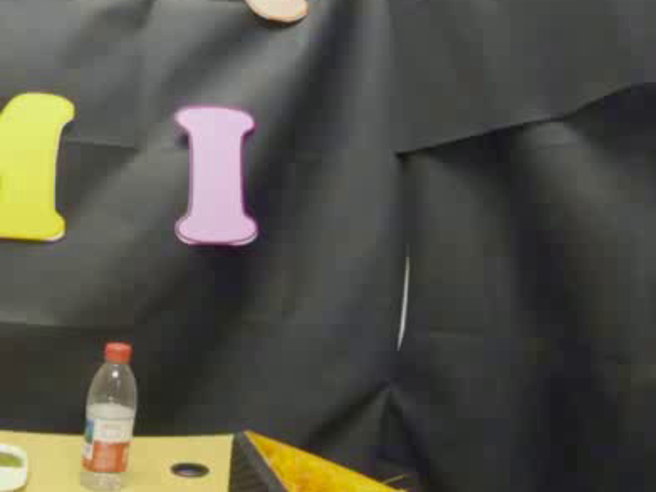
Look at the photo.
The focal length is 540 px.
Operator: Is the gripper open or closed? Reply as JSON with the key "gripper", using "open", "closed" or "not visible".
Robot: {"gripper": "not visible"}
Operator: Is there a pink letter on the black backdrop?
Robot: Yes, a pink letter shaped like an I is on the black backdrop.
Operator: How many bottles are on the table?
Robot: One bottle.
Operator: Which is closer to the camera if you compare the bottle at pixel (108, 417) and pixel (524, 239)?
Robot: the bottle at pixel (108, 417)
